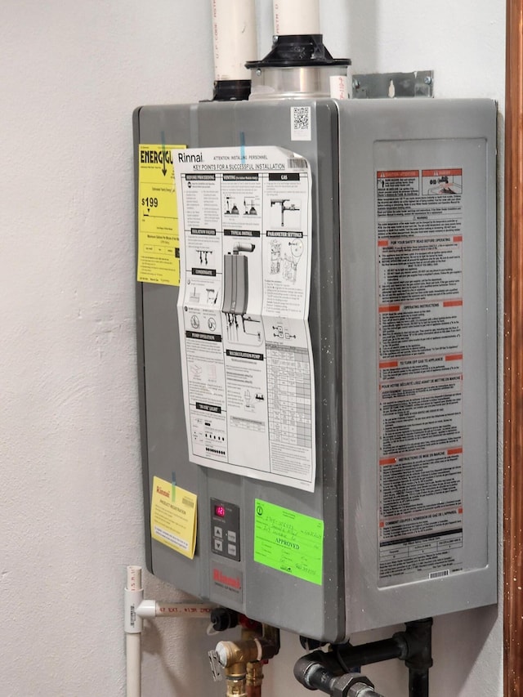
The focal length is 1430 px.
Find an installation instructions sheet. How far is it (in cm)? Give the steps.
Position in the image: (246, 311)
Edges: (236, 147), (258, 478)
Size in pixels = sqrt((258 - 236)^2 + (478 - 147)^2) = 332 px
Actual size: about 42.0 cm
Depth = focal length * actual size / size in pixels = 1430 * 42.0 / 332 = 180.9 cm
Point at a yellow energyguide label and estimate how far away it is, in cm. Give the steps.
Position in the image: (157, 216)
Edges: (155, 145), (158, 283)
Size in pixels = sqrt((158 - 155)^2 + (283 - 145)^2) = 138 px
Actual size: about 18.9 cm
Depth = focal length * actual size / size in pixels = 1430 * 18.9 / 138 = 195.8 cm
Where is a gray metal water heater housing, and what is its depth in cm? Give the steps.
Position in the image: (363, 368)
Edges: (338, 638), (375, 103)
Size in pixels = sqrt((375 - 338)^2 + (638 - 103)^2) = 536 px
Actual size: about 67.0 cm
Depth = focal length * actual size / size in pixels = 1430 * 67.0 / 536 = 178.8 cm
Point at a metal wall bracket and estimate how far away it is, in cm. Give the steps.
Position in the image: (393, 85)
Edges: (352, 87), (433, 82)
Size in pixels = sqrt((433 - 352)^2 + (87 - 82)^2) = 81 px
Actual size: about 10.8 cm
Depth = focal length * actual size / size in pixels = 1430 * 10.8 / 81 = 190.7 cm
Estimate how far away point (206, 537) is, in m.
1.958
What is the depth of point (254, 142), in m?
1.774
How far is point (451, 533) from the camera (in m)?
1.841
